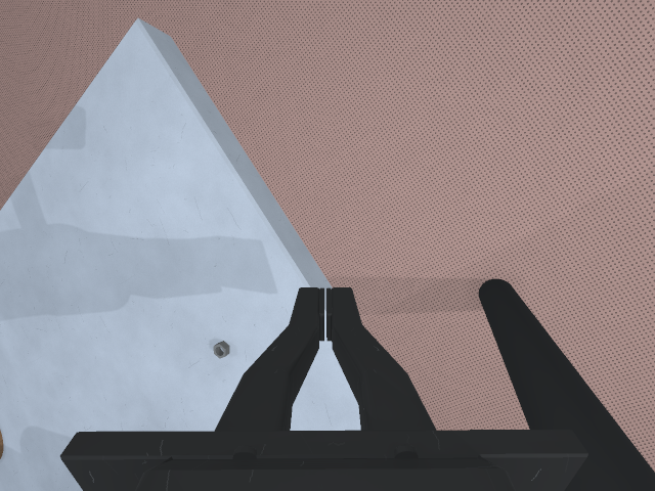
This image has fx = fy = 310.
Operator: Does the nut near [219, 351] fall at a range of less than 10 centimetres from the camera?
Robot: no
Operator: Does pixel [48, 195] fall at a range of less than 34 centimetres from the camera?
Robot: yes
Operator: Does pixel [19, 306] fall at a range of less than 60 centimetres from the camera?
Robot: yes
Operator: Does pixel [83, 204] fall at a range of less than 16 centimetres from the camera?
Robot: no
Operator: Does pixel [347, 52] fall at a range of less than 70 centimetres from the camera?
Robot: no
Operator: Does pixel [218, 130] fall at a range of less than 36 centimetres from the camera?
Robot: yes
